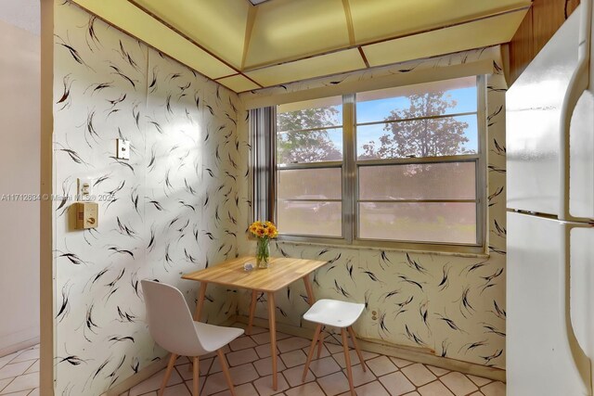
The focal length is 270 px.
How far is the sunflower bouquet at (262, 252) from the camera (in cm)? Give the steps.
Edges: (255, 220), (266, 267)
True size: about 40.0 cm
Apparent size = sqrt((266 - 255)^2 + (267 - 220)^2) = 48 px
Depth = focal length * true size / apparent size = 270 * 40.0 / 48 = 225.0 cm
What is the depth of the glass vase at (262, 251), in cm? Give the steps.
Edges: (263, 238), (262, 268)
True size: about 25.2 cm
Apparent size = sqrt((263 - 262)^2 + (268 - 238)^2) = 30 px
Depth = focal length * true size / apparent size = 270 * 25.2 / 30 = 226.8 cm
